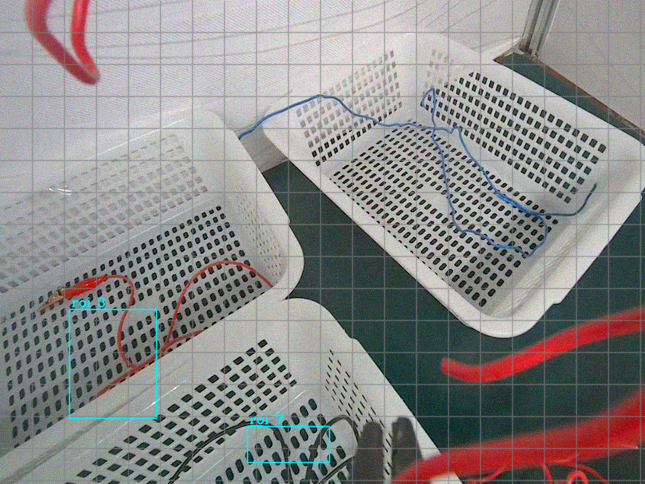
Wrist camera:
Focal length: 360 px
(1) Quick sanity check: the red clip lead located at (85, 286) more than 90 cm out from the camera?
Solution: no
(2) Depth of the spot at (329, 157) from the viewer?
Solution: about 49 cm
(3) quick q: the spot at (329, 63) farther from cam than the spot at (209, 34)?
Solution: yes
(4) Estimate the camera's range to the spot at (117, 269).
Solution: about 47 cm
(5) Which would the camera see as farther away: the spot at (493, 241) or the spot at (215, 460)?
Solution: the spot at (493, 241)
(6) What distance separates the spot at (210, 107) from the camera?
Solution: about 45 cm
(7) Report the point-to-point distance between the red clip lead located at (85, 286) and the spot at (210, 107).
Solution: about 24 cm
